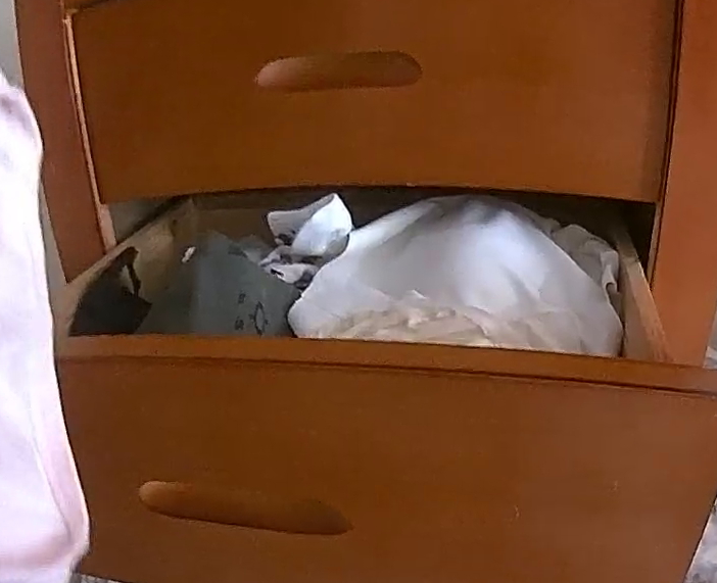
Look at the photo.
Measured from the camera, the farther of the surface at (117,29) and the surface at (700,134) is the surface at (117,29).
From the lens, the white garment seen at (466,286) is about 36.1 centimetres away.
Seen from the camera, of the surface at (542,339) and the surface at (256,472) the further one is the surface at (542,339).
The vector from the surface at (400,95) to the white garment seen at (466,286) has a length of 12.0 centimetres.
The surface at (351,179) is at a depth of 38.7 centimetres.
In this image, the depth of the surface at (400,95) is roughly 35.8 centimetres.
